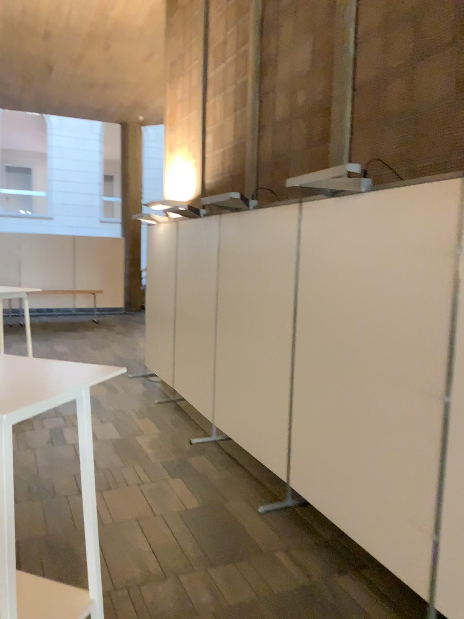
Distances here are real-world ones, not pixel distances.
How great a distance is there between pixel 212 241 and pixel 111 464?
1.95 m

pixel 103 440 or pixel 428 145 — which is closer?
pixel 428 145

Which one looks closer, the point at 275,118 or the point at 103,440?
the point at 275,118

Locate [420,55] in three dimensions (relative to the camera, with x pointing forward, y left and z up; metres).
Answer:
(2.54, -0.94, 1.22)

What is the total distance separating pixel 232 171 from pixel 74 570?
3333 mm

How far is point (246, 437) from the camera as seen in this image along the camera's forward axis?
12.7 feet

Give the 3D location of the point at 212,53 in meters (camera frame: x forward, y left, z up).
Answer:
(4.98, 0.18, 2.42)

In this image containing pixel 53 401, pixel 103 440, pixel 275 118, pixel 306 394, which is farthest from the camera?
pixel 103 440

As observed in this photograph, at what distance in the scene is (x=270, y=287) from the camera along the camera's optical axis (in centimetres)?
348

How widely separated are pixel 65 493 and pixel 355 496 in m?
1.89

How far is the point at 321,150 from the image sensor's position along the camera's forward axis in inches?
132

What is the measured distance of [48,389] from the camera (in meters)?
1.56

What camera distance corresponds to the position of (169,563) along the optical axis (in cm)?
264

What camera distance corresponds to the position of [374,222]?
98.6 inches

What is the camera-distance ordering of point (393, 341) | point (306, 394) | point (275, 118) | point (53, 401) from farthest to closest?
point (275, 118) > point (306, 394) > point (393, 341) > point (53, 401)

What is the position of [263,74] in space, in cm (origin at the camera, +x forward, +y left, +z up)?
(405, -26, 180)

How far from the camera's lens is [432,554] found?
2160mm

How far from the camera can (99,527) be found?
9.74 feet

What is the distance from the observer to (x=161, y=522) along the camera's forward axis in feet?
9.99

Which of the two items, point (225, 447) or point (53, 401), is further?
point (225, 447)

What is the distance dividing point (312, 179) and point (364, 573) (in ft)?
6.53

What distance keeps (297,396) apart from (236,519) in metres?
0.82

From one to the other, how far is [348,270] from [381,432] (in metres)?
0.84
